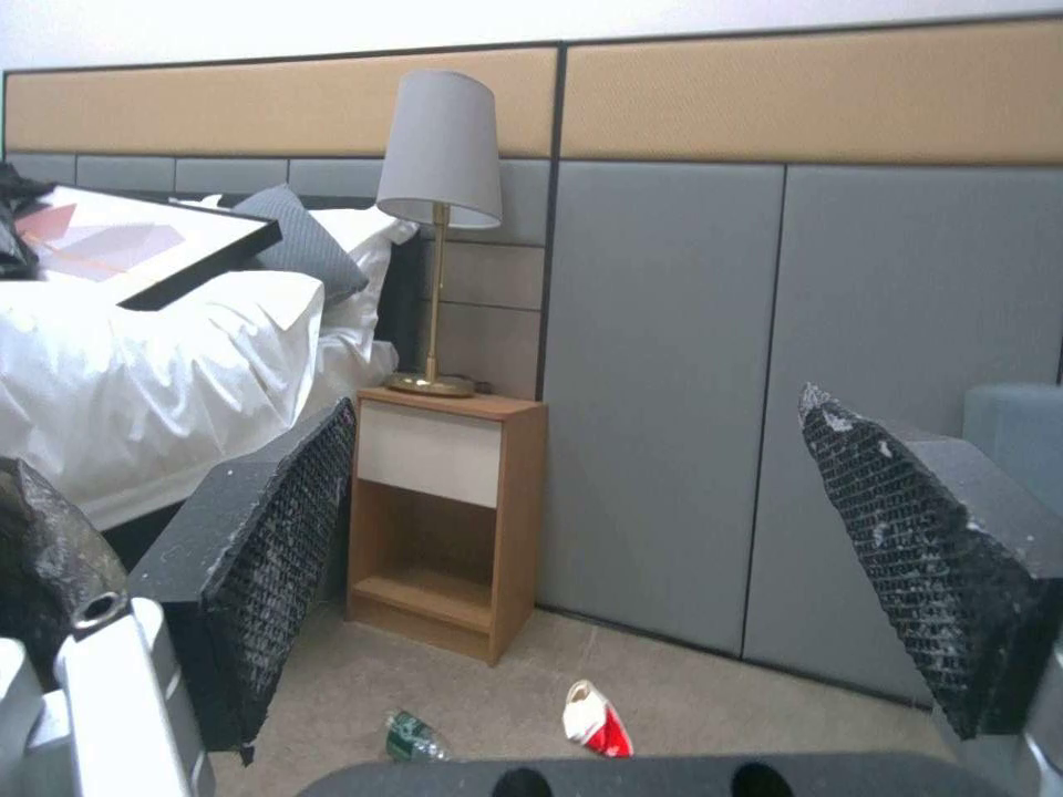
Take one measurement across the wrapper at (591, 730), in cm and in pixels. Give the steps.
Physical size ≈ 9.8 cm
Edges: (577, 744), (614, 708)
Apparent size = √((614 − 577)² + (744 − 708)²) = 52 px
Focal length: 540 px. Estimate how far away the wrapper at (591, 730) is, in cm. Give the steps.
Depth = focal length × physical size ÷ apparent size = 540 × 9.8 ÷ 52 = 101.8 cm
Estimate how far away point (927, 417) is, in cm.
113.8
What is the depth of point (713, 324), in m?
1.255
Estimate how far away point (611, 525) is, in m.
1.331
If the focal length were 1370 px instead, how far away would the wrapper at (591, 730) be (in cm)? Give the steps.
Depth = focal length × physical size ÷ apparent size = 1370 × 9.8 ÷ 52 = 258.2 cm
